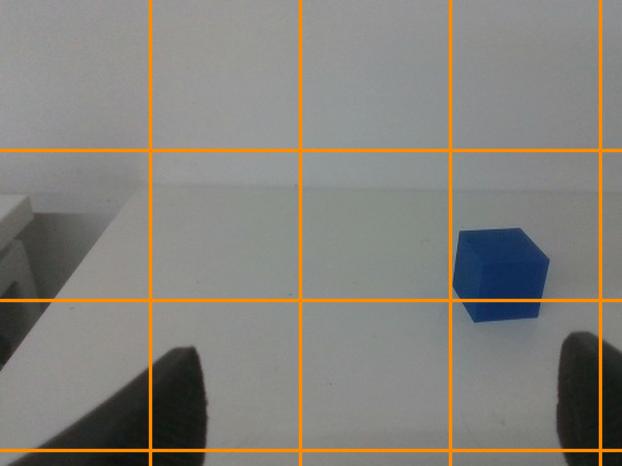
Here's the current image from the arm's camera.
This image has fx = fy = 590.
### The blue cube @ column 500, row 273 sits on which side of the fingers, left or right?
Confirmed: right.

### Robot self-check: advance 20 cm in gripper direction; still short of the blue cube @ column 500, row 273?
Yep.

